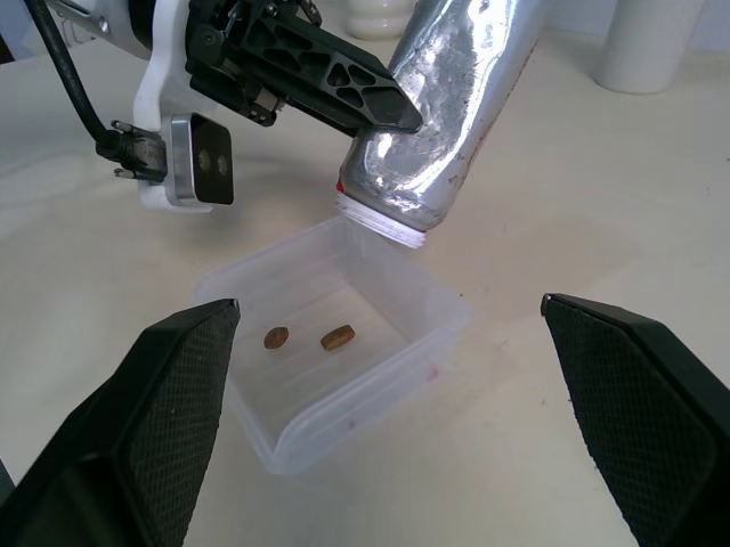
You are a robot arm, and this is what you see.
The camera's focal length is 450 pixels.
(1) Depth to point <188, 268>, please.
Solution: 0.299 metres
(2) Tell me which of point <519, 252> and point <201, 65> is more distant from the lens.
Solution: point <519, 252>
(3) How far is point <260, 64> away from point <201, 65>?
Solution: 0.029 metres
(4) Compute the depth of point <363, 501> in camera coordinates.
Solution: 0.185 metres
